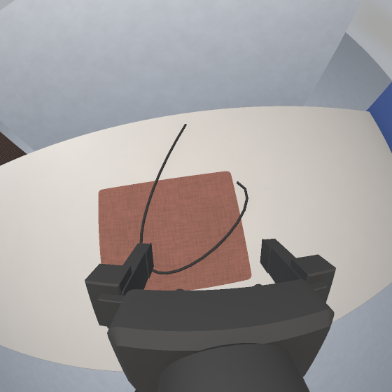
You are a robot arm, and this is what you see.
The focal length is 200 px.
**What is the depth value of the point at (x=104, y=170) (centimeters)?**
39.7 centimeters.

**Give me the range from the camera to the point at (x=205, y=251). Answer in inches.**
Estimated at 13.7 inches.

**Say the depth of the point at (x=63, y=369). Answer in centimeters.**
Depth: 85.4 centimeters.

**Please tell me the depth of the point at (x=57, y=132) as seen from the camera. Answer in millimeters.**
Maybe 764 millimeters.

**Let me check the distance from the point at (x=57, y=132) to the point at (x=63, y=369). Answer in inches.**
My estimate is 65.6 inches.

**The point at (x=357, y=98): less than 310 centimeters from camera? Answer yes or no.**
Yes

